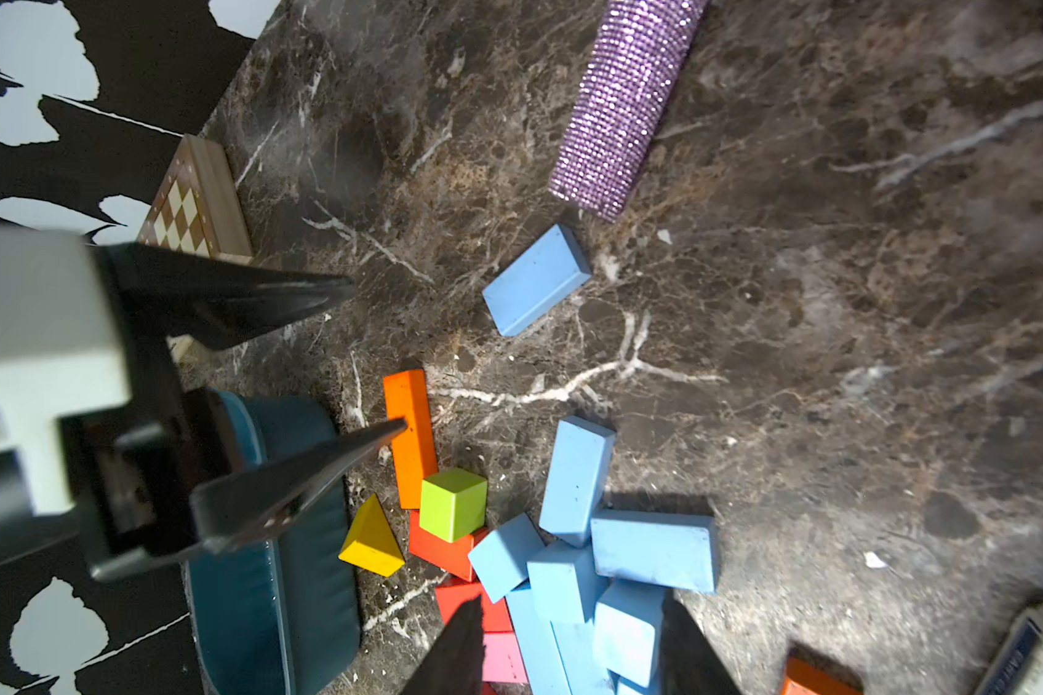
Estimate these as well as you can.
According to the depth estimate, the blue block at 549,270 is 21.9 cm from the camera.
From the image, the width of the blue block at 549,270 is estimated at 3.2 cm.
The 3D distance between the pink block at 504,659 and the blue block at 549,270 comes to 22.0 cm.
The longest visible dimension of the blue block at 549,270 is 6.3 cm.
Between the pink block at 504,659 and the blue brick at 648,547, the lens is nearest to the blue brick.
